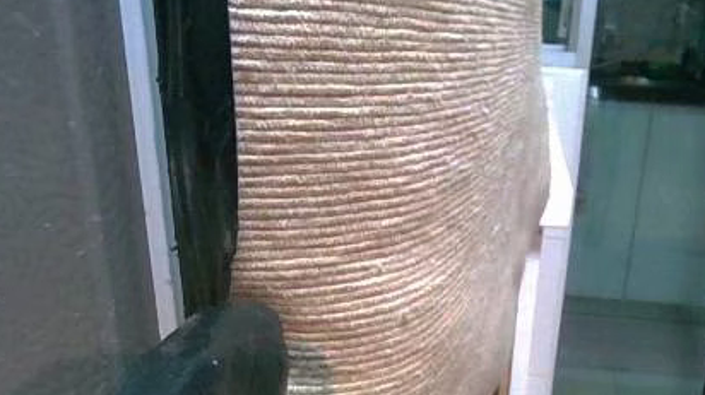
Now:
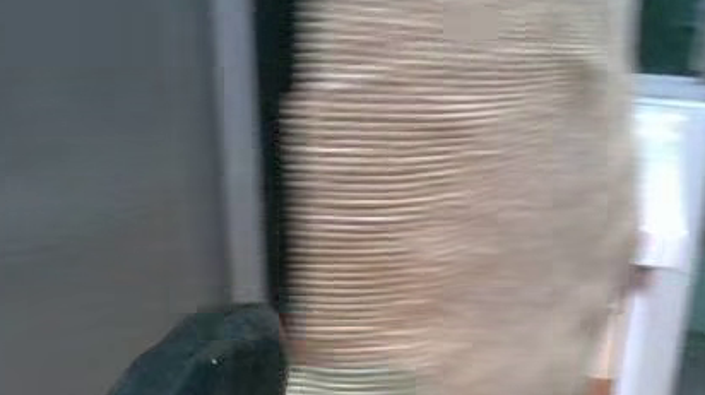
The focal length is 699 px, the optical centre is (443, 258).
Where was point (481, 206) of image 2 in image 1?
[450, 103]
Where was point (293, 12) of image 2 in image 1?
out of view
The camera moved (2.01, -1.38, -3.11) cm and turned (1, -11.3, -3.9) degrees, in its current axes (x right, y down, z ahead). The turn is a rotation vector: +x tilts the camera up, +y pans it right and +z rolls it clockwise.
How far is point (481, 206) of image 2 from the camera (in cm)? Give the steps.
Match in image 1: (450, 103)
Lens distortion: small
Corrected for the turn = (450, 103) rotated by (-1, 11.3, 3.9) degrees = (600, 118)
Disparity in x = 600 - 481 = 119 px
Pixels from centre = 600 - 443 = 157 px
Depth = (focal length * move right - pixels from centre * move ahead) / disparity = (699 * 2.01 - 157 * (-3.11)) / 119 = (1404.99 - (-488.27)) / 119 = 1893.26 / 119 = 15.9 cm
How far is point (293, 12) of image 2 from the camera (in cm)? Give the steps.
Match in image 1: out of view, so can't triangulate
Estimated depth ≈ 11.7 cm
